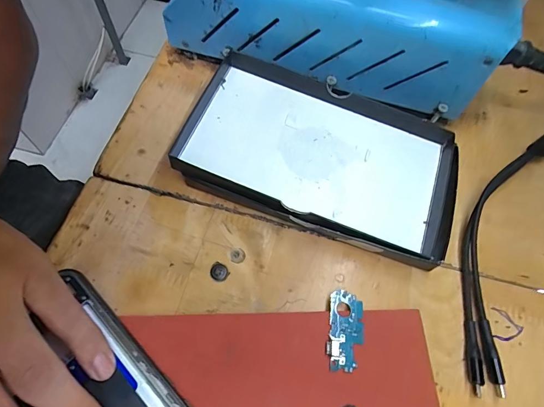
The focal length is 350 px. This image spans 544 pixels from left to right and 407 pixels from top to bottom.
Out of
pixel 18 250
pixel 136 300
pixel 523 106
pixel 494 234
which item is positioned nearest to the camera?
pixel 18 250

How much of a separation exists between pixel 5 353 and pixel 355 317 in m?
0.174

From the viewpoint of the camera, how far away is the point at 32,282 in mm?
170

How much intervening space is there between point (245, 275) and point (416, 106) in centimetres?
18.6

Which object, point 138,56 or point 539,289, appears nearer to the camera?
point 539,289

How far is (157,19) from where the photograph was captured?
1346 millimetres

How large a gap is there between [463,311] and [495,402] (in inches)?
2.02

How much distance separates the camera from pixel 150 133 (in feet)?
0.899

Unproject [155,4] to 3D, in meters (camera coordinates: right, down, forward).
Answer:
(-0.425, -0.731, 1.306)

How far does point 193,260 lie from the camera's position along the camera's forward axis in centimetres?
23.1

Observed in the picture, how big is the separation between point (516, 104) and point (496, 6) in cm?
11.9

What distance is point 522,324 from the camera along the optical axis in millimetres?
221

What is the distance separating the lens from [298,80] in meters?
0.264

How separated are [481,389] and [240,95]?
0.805 ft

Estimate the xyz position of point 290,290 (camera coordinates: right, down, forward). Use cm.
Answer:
(1.2, 5.5, 22.3)

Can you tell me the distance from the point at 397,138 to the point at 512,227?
0.103 m

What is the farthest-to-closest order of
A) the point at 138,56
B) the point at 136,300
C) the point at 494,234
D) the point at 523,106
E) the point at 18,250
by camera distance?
the point at 138,56 > the point at 523,106 > the point at 494,234 > the point at 136,300 > the point at 18,250

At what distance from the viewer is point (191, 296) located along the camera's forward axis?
0.716 feet

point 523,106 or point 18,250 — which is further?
point 523,106

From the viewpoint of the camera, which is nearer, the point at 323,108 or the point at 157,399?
the point at 157,399

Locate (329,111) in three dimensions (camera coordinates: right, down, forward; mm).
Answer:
(44, -70, 270)

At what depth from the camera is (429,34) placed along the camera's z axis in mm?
227

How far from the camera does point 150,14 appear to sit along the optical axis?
1336 mm
